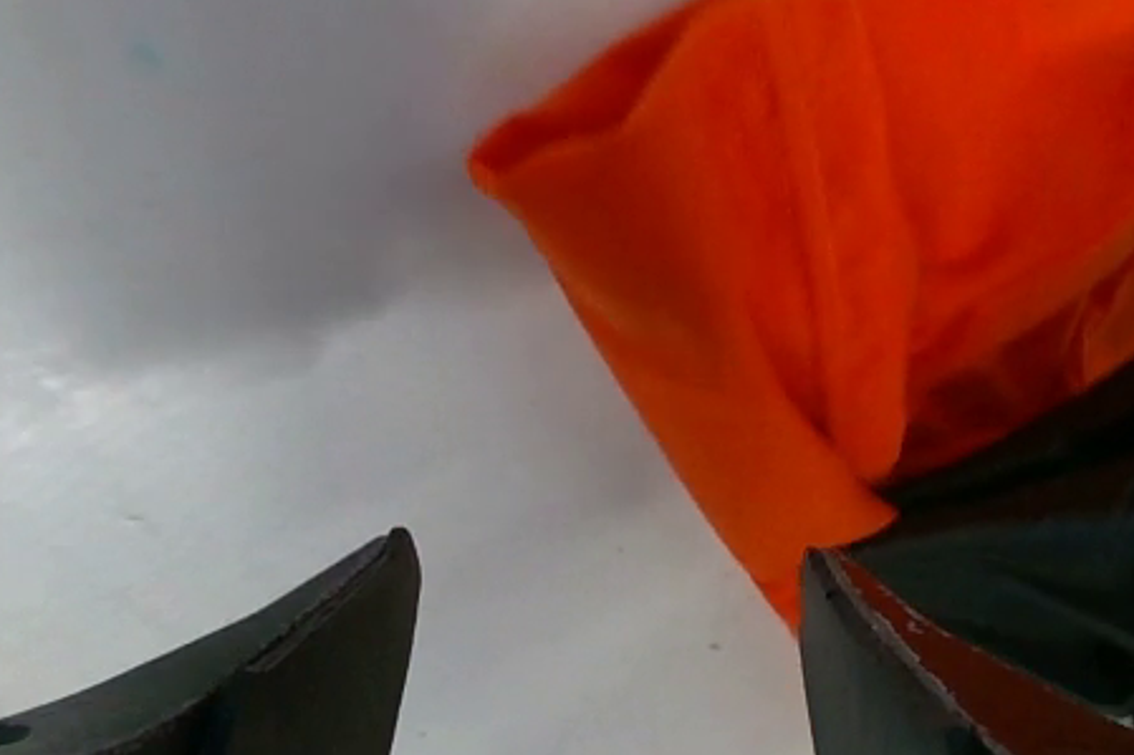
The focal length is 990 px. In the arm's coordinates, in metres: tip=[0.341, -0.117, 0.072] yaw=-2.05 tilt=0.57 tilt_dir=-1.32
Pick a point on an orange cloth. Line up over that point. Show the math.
Orange cloth: at (905, 183)
Spot straight below the gripper: (483, 395)
Error right in the image: about 0.093 m
Error up in the image: about 0.035 m
Image right, in the arm's axes = (cos(yaw), sin(yaw)) = (cos(-2.05), sin(-2.05)) = (-0.461, -0.887)
Image up, in the arm's axes = (-sin(yaw), cos(yaw)) = (0.887, -0.461)
Move = error right * image right + error up * image up = 0.093 * (-0.461, -0.887) + 0.035 * (0.887, -0.461) = (-0.012, -0.099) m
Target = tip + move = (0.341, -0.117) + (-0.012, -0.099) = (0.329, -0.216) m
Length of the move = sqrt((-0.012)^2 + (-0.099)^2) = 0.100 m
Already lined up (within 0.02 m)? 0.100 >= 0.02, so no
